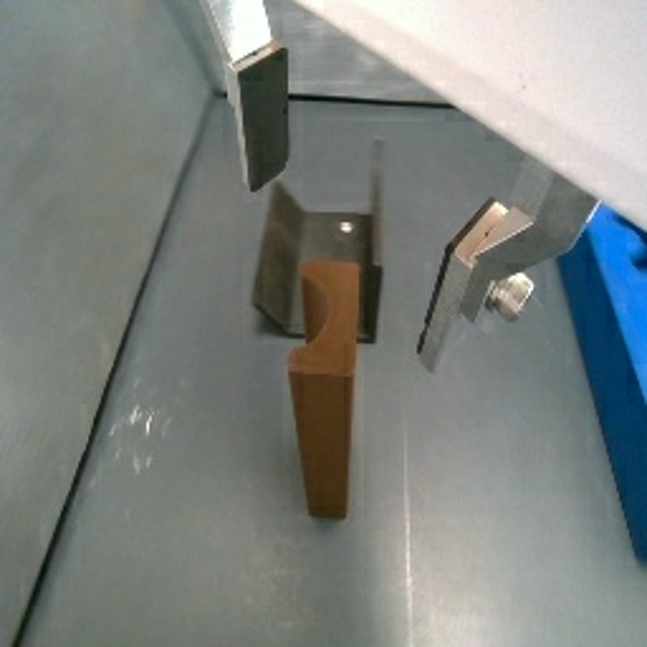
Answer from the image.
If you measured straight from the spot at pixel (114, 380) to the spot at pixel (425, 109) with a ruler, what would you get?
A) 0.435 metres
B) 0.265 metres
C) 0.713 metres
A
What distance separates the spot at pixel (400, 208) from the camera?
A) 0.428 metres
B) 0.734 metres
A
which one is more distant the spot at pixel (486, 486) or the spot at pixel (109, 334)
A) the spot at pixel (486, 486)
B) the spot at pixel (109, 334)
B
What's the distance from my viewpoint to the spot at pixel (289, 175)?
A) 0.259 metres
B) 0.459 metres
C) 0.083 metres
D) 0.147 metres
B
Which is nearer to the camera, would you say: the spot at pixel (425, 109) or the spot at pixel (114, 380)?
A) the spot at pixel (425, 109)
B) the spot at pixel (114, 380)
B
